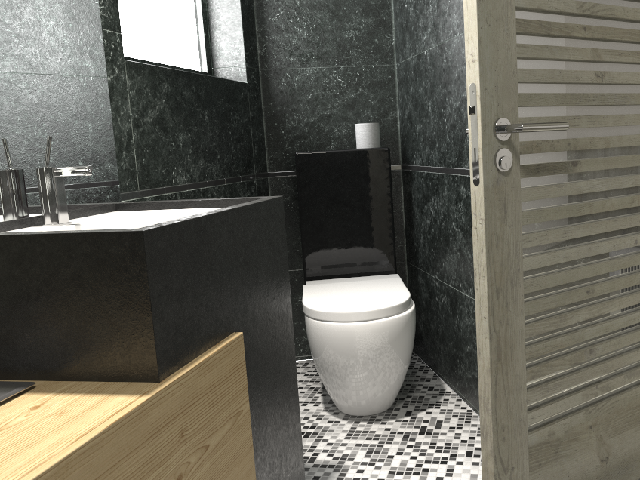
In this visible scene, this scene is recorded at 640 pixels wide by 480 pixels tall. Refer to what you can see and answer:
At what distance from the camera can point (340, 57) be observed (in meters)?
3.59

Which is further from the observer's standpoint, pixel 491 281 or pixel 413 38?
pixel 413 38

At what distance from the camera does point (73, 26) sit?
83.3 inches

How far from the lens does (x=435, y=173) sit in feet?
10.1

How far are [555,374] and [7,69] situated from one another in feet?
5.78

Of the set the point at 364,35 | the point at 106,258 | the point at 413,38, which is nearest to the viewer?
the point at 106,258

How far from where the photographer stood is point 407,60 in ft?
11.0

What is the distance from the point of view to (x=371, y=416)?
2938 millimetres

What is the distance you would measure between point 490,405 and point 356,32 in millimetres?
2395

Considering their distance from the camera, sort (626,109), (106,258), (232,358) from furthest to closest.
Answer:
1. (626,109)
2. (232,358)
3. (106,258)

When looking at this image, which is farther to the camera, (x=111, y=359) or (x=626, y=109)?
(x=626, y=109)

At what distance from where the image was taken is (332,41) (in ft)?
11.7

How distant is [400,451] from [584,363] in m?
0.89

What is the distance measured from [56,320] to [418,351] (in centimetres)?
248

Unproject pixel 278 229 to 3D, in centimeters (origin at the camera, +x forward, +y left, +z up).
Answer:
(210, 13, 3)

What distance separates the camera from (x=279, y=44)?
11.7 ft

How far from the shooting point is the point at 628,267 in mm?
2045

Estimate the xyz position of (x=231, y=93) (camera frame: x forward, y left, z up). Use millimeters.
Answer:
(3255, 420, 704)

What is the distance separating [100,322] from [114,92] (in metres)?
1.17

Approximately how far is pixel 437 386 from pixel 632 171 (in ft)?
5.14

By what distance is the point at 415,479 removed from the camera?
7.73 ft

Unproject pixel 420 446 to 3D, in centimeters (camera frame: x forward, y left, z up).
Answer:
(261, -40, -82)

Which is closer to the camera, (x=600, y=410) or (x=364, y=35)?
(x=600, y=410)
